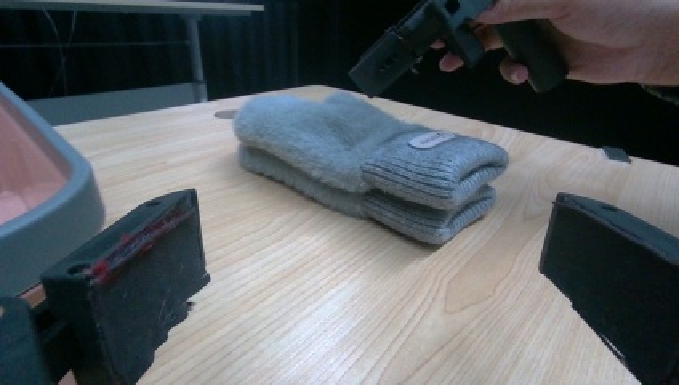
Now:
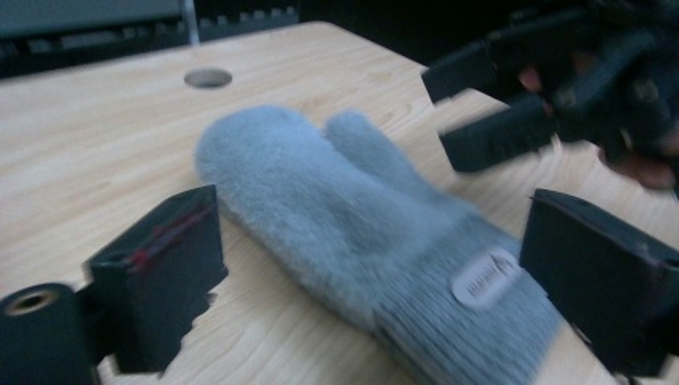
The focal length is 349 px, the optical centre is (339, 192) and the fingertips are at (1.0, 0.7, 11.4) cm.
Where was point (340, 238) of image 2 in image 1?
[336, 142]
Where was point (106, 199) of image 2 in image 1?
[165, 168]
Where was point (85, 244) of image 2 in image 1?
[151, 188]
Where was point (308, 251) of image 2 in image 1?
[316, 150]
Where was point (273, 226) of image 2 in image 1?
[291, 142]
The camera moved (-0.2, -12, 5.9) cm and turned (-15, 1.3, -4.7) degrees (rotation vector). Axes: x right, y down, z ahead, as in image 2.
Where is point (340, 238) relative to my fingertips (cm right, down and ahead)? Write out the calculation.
Match in image 1: (336, 142)
Lens distortion: small
Corrected for the turn = (336, 142) rotated by (15, -1.3, 4.7) degrees = (336, 42)
Parallax in y = 42 − 238 = -196 px
Pixels from centre = 42 − 192 = -150 px
Depth = (focal length × move down − pixels from centre × move ahead) ÷ parallax = (349 × (-12) − (-150) × 5.9) ÷ (-196) = (-4188 − (-885)) ÷ (-196) = -3303 ÷ (-196) = 16.9 cm
Right of the camera = (x − centre x) × depth ÷ focal length = (340 − 339) × 16.9 ÷ 349 = 0.0 cm
Down from the camera = (y − centre y) × depth ÷ focal length = (238 − 192) × 16.9 ÷ 349 = 2.2 cm
From the fingertips = (right, down, depth) − fingertips = (0.0, 2.2, 16.9) − (1.0, 0.7, 11.4) = (-1.0, 1.5, 5.5) cm
Between the fingers? no
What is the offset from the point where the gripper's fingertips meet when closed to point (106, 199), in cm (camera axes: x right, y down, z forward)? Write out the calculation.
Match in image 1: (165, 168)
Lens distortion: small
Corrected for the turn = (165, 168) rotated by (15, -1.3, 4.7) degrees = (151, 55)
Parallax in y = 55 − 199 = -144 px
Pixels from centre = 55 − 192 = -137 px
Depth = (focal length × move down − pixels from centre × move ahead) ÷ parallax = (349 × (-12) − (-137) × 5.9) ÷ (-144) = (-4188 − (-808.3)) ÷ (-144) = -3379.7 ÷ (-144) = 23.5 cm
Right of the camera ≈ -15.9 cm
Down from the camera ≈ 0.5 cm
From the fingertips = (right, down, depth) − fingertips = (-15.9, 0.5, 23.5) − (1.0, 0.7, 11.4) = (-16.9, -0.2, 12.1) cm
Between the fingers? no
